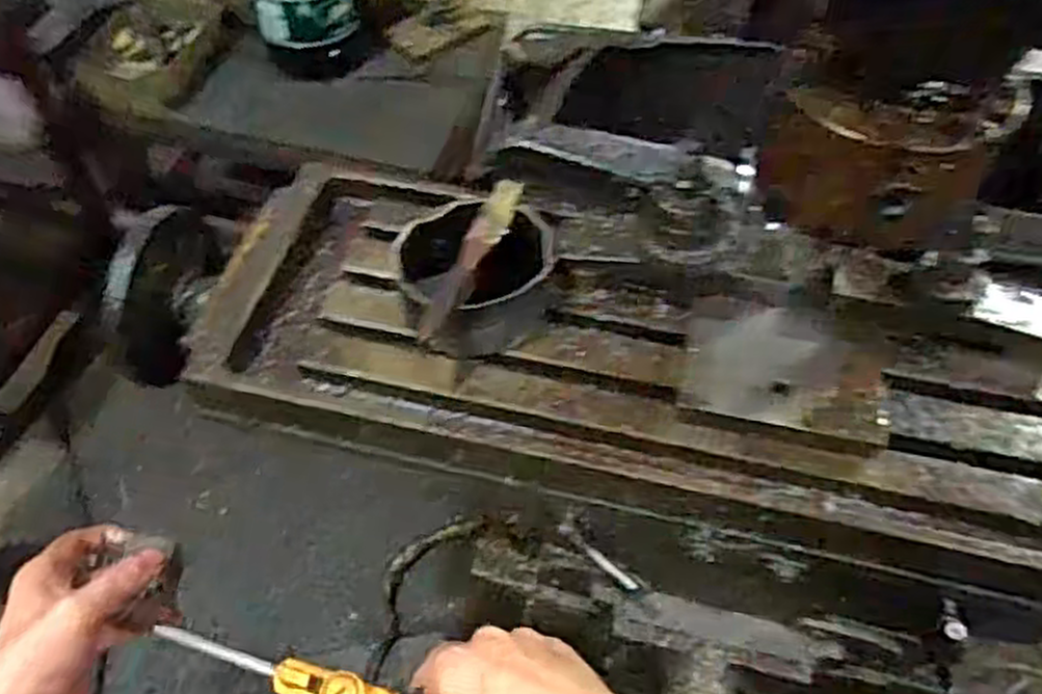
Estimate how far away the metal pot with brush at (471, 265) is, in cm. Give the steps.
Edge pixels: (497, 182), (496, 353)
Physical span across the line of sight ≈ 12.2 cm
Span in pixels = √((497 - 496)² + (353 - 182)²) = 171 px
Focal length ≈ 830 px
Depth = focal length × physical span / span in pixels = 830 × 12.2 / 171 = 59.2 cm
